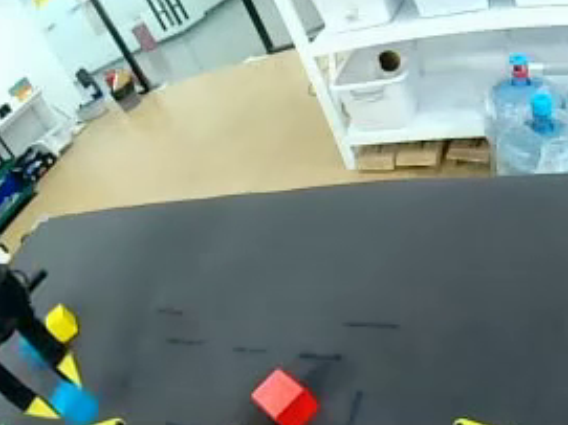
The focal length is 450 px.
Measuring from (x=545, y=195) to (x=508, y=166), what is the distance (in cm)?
76.3

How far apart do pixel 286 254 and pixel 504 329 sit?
0.226m

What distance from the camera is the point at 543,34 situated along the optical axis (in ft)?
4.795

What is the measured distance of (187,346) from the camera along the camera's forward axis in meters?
0.395

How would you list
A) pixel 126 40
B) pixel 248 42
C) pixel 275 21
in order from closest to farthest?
1. pixel 275 21
2. pixel 248 42
3. pixel 126 40

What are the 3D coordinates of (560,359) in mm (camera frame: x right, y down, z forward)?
(186, 93, 243)

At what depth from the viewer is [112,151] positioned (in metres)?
3.540

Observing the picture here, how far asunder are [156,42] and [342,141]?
318.6 cm

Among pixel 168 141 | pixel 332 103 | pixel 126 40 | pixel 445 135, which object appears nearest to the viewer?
pixel 445 135

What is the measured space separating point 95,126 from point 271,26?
227.7 cm

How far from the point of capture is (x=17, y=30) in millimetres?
4319

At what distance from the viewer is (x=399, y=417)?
264 mm

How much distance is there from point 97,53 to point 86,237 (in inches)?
180.12

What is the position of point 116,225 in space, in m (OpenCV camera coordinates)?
(-0.261, 0.014, 0.656)

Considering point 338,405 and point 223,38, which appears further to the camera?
point 223,38

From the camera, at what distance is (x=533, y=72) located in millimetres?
1192

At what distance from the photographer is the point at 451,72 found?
1772 mm

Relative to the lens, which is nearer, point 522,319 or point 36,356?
point 522,319

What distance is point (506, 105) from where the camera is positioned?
1104 mm

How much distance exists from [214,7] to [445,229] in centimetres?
389.7

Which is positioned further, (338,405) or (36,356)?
(36,356)

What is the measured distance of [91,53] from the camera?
4.477m

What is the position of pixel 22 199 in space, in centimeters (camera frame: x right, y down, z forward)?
(-252.6, -19.7, 375.2)
